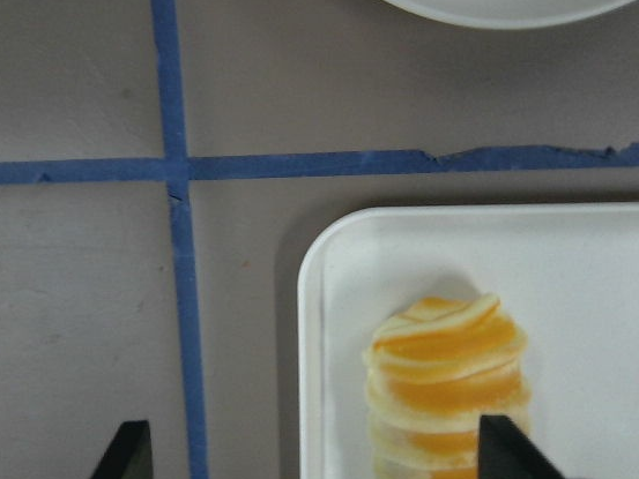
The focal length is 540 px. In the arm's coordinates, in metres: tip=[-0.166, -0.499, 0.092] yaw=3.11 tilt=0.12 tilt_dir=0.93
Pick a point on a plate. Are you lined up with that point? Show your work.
Plate: at (561, 263)
Where the gripper would land: (310, 324)
Gap right in the image ≈ 0.109 m
Gap up in the image ≈ 0.026 m
Image right, in the arm's axes = (cos(yaw), sin(yaw)) = (cos(3.11), sin(3.11)) = (-1.000, 0.032)
Image up, in the arm's axes = (-sin(yaw), cos(yaw)) = (-0.032, -1.000)
Move = gap right · image right + gap up · image up = 0.109 · (-1.000, 0.032) + 0.026 · (-0.032, -1.000) = (-0.110, -0.023) m
New position = tip + move = (-0.166, -0.499) + (-0.110, -0.023) = (-0.276, -0.522) m
Distance to move = √((-0.110)² + (-0.023)²) = 0.112 m
Lined up (within 0.02 m)? 0.112 ≥ 0.02, so no
